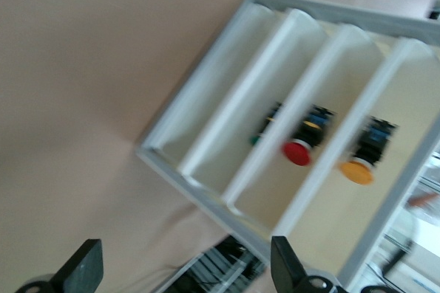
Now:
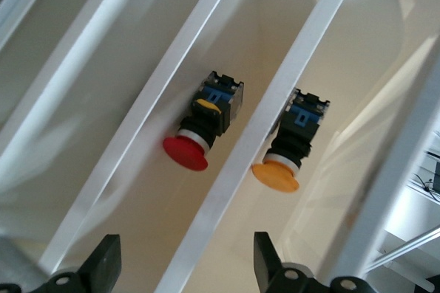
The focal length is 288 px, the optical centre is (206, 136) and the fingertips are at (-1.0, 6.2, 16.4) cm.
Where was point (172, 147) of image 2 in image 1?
[288, 148]
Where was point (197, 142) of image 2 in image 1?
[303, 146]
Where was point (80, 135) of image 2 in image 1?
[231, 139]
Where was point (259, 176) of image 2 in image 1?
[344, 171]
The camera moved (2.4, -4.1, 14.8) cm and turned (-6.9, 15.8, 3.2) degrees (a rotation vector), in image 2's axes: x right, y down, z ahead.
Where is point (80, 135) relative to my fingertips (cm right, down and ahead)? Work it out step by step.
In image 1: (231, 139)
Lens distortion: small
Without the rotation = (231, 139) rotated by (6.9, -15.8, -3.2) degrees = (150, 105)
Shift in x = 150 - 80 = 70 px
Pixels from centre = 150 - 206 = -56 px
Depth = (focal length * move right - pixels from centre * move ahead) / shift = (288 * 2.4 - (-56) * 14.8) / 70 = (691.2 - (-828.8)) / 70 = 1520 / 70 = 21.7 cm
Right of the camera = (x - centre x) * depth / focal length = (80 - 206) * 21.7 / 288 = -9.5 cm
Down from the camera = (y - centre y) * depth / focal length = (135 - 136) * 21.7 / 288 = -0.1 cm
From the fingertips = (right, down, depth) - fingertips = (-9.5, -0.1, 21.7) - (-1.0, 6.2, 16.4) = (-8.5, -6.3, 5.3) cm
Between the fingers? no
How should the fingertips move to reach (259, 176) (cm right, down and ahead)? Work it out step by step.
In image 1: (344, 171)
Lens distortion: small
Without the rotation = (344, 171) rotated by (6.9, -15.8, -3.2) degrees = (256, 130)
Shift in y = 130 - 176 = -46 px
Pixels from centre = 130 - 136 = -6 px
Depth = (focal length * move down - pixels from centre * move ahead) / shift = (288 * (-4.1) - (-6) * 14.8) / (-46) = (-1180.8 - (-88.8)) / (-46) = -1092 / (-46) = 23.7 cm
Right of the camera = (x - centre x) * depth / focal length = (259 - 206) * 23.7 / 288 = 4.4 cm
Down from the camera = (y - centre y) * depth / focal length = (176 - 136) * 23.7 / 288 = 3.3 cm
From the fingertips = (right, down, depth) - fingertips = (4.4, 3.3, 23.7) - (-1.0, 6.2, 16.4) = (5.4, -2.9, 7.3) cm
Between the fingers? no
